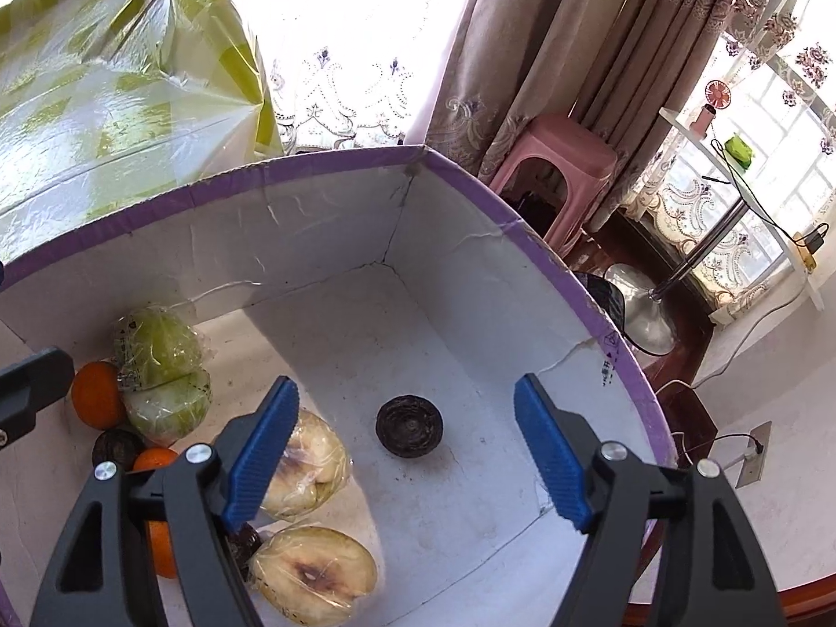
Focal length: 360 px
Would you need to add to the metal stand at (641, 309)'s x-coordinate to reach the centre's x?
Answer: no
To bring the metal stand at (641, 309) to the middle of the view, should the viewport pan right or left?
Answer: right
